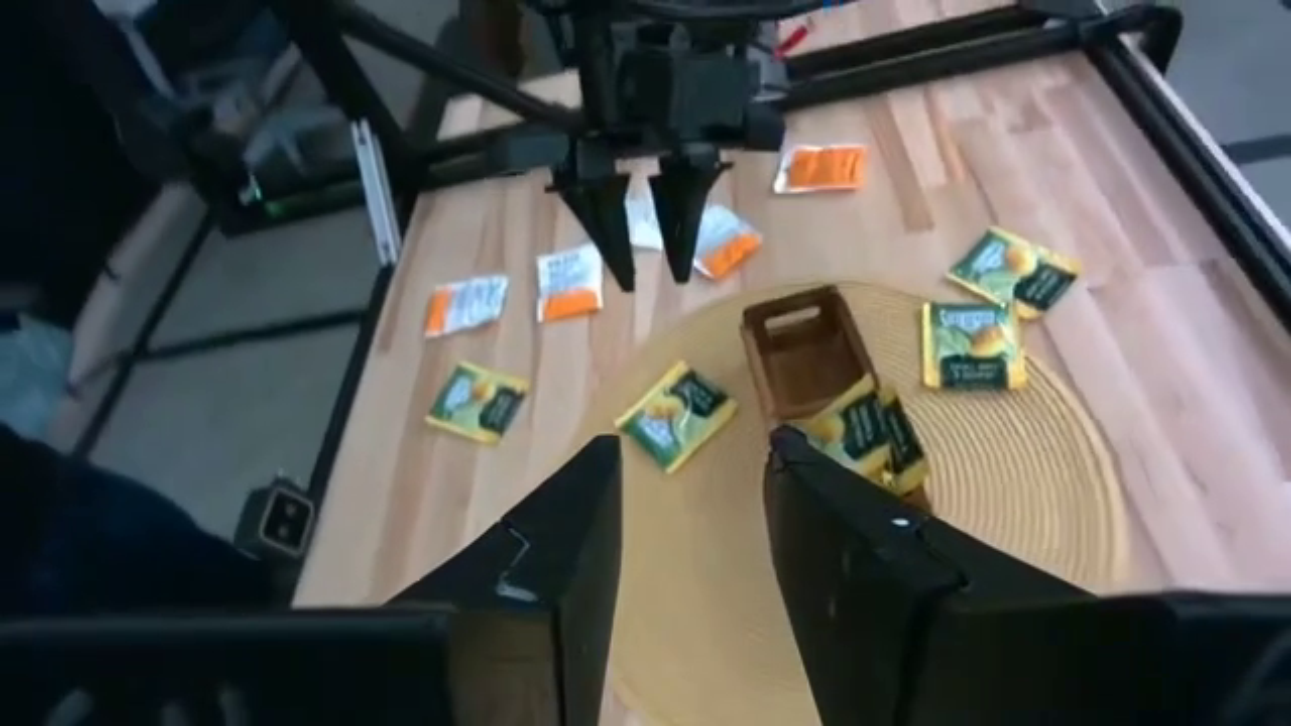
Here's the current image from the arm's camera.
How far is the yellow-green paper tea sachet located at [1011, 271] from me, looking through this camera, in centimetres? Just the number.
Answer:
50.7
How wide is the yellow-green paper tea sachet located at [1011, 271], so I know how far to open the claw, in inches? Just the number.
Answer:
2.9
